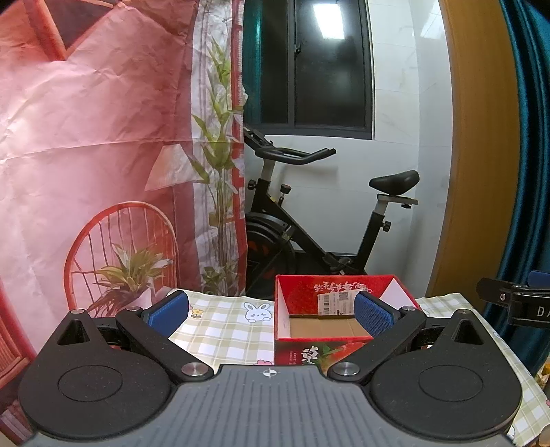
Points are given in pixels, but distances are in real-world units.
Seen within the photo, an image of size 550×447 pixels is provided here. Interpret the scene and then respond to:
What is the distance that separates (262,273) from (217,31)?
3.861 feet

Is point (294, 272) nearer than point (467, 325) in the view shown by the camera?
No

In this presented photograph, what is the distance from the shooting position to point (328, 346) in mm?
392

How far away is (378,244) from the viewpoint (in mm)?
1441

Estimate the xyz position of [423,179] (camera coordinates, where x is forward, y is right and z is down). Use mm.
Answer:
(1168, 810, -281)

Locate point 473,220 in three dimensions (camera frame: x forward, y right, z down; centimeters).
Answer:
(71.0, 73.0, -4.3)

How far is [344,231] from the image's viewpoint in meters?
1.47

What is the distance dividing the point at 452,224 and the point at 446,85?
1.862 feet

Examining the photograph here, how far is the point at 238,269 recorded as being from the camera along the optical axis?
46.91 inches

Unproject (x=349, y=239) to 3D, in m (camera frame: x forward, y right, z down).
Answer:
(1.479, 0.472, 0.040)

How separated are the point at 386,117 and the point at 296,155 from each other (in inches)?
23.55

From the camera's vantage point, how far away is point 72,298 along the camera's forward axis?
1.312 feet

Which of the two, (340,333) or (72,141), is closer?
(72,141)

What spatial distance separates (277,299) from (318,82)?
4.627ft

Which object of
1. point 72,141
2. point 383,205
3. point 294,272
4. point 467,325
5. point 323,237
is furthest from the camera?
point 323,237

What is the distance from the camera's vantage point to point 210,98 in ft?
2.66

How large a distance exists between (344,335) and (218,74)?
95.5 cm

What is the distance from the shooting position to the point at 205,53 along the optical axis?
0.72 meters

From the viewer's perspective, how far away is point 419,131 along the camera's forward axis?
3.830ft

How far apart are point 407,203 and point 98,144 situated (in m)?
1.19

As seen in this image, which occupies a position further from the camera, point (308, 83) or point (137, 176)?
point (308, 83)

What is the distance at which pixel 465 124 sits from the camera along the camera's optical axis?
24.72 inches

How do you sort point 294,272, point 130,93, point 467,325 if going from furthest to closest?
point 294,272, point 130,93, point 467,325
